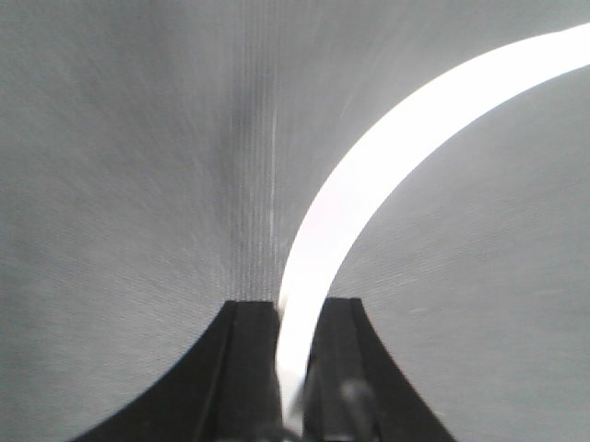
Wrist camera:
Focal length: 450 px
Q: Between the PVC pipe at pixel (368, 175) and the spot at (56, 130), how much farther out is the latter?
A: 10.6 cm
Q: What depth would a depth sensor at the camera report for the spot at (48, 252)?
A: 20.9 cm
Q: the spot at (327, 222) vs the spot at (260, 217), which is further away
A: the spot at (260, 217)
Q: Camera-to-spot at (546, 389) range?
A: 23.5 cm
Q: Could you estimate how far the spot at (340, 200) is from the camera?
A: 10.0 cm
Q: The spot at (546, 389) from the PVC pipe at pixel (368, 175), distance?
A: 20.5 cm
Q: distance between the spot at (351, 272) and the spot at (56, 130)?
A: 15.1 cm
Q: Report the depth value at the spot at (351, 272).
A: 22.2 cm
